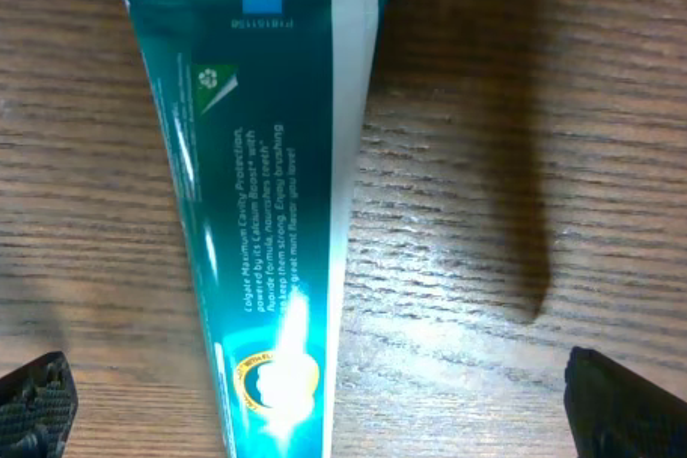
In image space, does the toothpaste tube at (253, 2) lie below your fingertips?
No.
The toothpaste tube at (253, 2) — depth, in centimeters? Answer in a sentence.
In camera coordinates, the toothpaste tube at (253, 2) has a depth of 6.1 cm.
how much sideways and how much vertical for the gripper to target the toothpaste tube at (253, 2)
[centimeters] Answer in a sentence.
The planar move that aligns the end effector with the toothpaste tube at (253, 2) is 0.7 cm left and 6.8 cm up.
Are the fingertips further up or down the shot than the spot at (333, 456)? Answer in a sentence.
In the shot, the fingertips appear further up.
